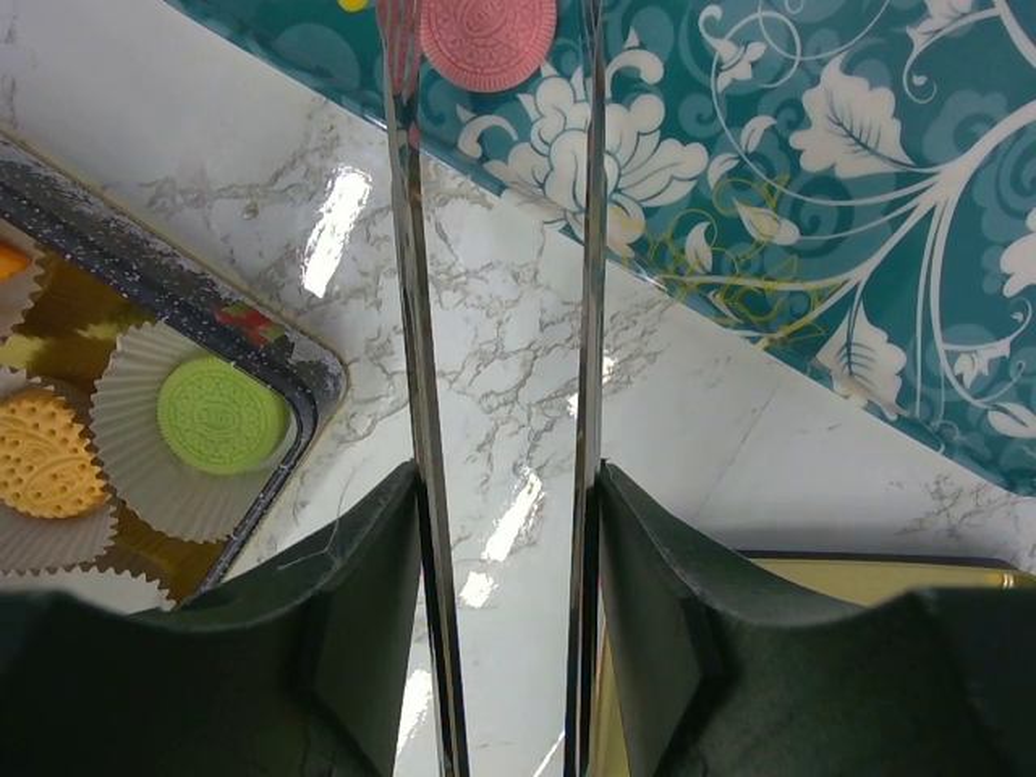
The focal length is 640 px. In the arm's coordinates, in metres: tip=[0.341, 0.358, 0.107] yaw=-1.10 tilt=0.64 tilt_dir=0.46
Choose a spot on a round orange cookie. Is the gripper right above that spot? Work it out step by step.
Round orange cookie: pixel (49, 470)
Where the gripper would land: (506, 390)
Gap right in the picture ≈ -0.167 m
Gap up in the picture ≈ -0.025 m
Picture right, in the arm's axes = (cos(yaw), sin(yaw)) = (cos(-1.10), sin(-1.10)) = (0.454, -0.891)
Picture up, in the arm's axes = (-sin(yaw), cos(yaw)) = (0.891, 0.454)
Move = gap right × picture right + gap up × picture up = -0.167 × (0.454, -0.891) + (-0.025) × (0.891, 0.454) = (-0.098, 0.137) m
New position = tip + move = (0.341, 0.358) + (-0.098, 0.137) = (0.243, 0.495) m
Distance to move = √((-0.098)² + 0.137²) = 0.168 m
Lined up (within 0.02 m)? 0.168 ≥ 0.02, so no
